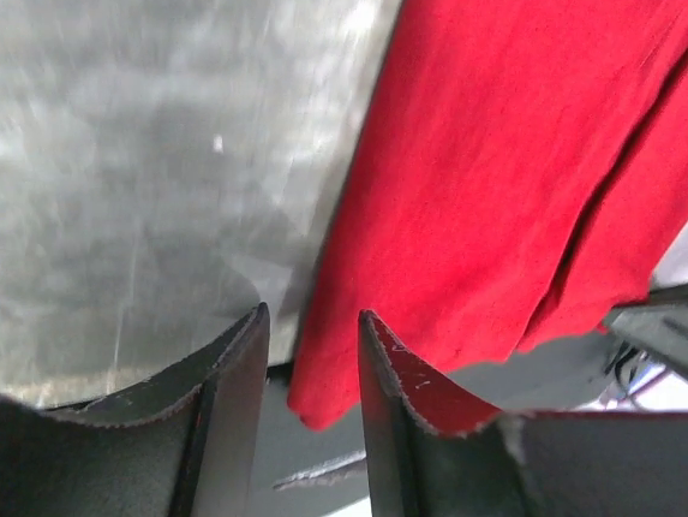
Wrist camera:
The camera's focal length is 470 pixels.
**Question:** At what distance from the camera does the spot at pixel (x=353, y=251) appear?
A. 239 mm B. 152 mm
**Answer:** B.

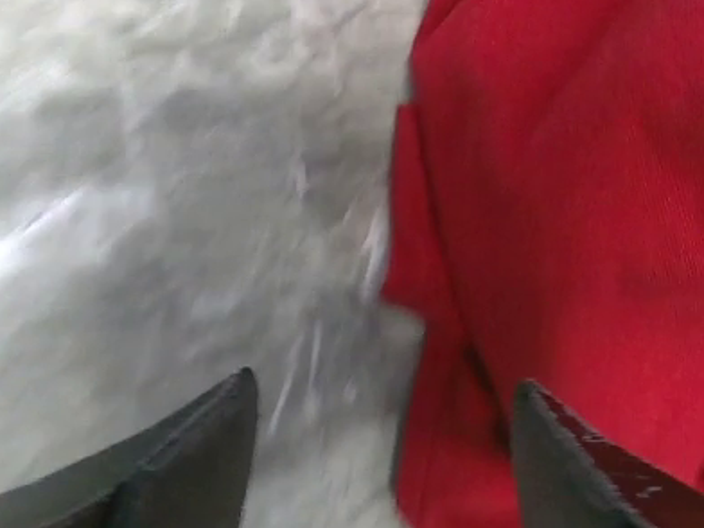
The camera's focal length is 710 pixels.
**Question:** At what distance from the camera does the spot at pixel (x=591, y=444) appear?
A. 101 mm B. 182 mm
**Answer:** A.

